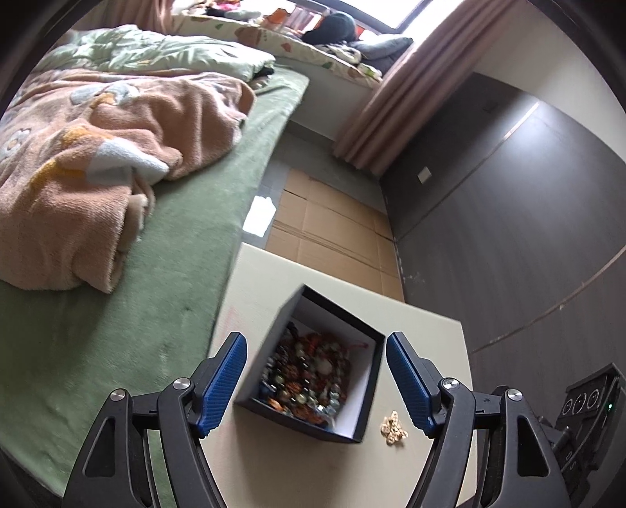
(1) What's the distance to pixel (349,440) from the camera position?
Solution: 0.159 m from the camera.
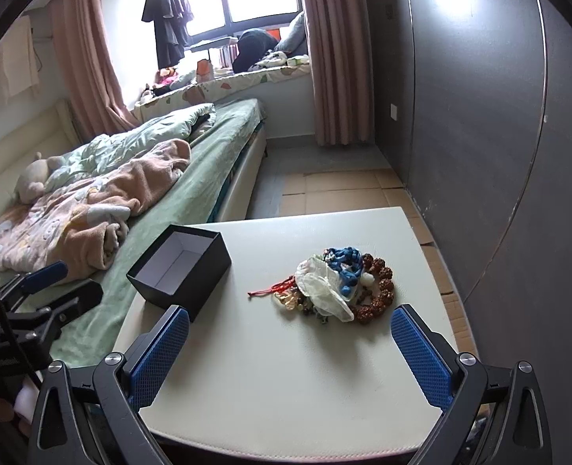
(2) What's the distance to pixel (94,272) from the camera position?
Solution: 0.378 m from the camera.
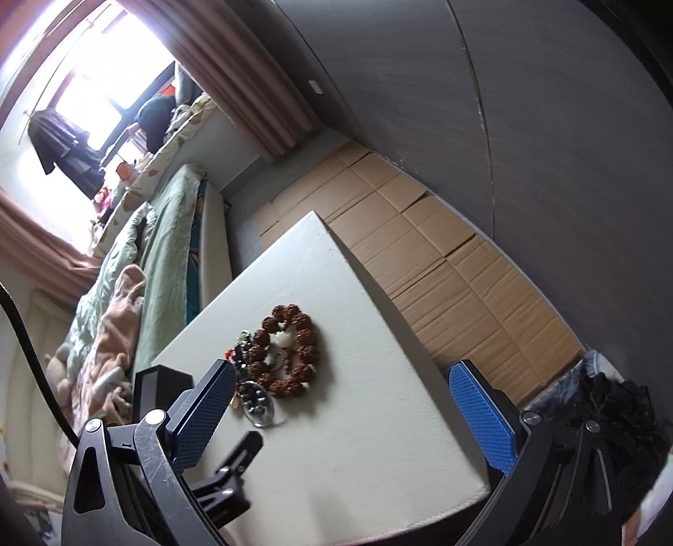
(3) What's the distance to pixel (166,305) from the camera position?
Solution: 0.561 m from the camera.
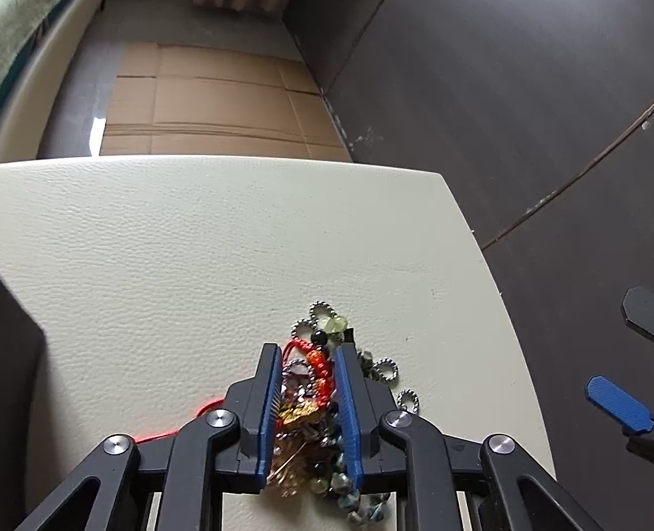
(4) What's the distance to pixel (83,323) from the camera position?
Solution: 0.115 m from the camera.
